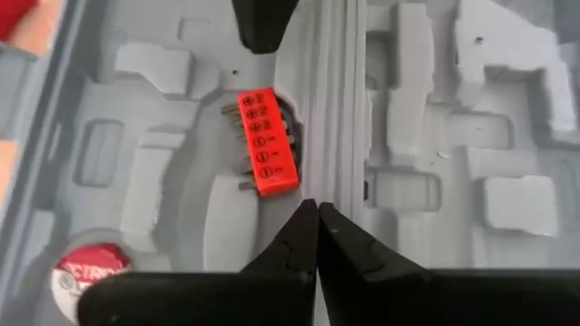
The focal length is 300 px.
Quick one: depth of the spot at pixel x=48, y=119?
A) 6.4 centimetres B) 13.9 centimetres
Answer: B) 13.9 centimetres
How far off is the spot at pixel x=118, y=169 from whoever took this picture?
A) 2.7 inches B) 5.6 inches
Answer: B) 5.6 inches
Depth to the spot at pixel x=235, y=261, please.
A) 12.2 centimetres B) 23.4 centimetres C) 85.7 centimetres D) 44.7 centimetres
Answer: A) 12.2 centimetres
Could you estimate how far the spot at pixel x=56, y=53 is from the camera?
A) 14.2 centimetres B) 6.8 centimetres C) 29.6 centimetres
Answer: A) 14.2 centimetres
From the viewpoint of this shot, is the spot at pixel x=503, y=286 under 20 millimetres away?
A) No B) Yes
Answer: A) No
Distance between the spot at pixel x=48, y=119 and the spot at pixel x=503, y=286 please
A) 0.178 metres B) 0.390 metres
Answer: A) 0.178 metres
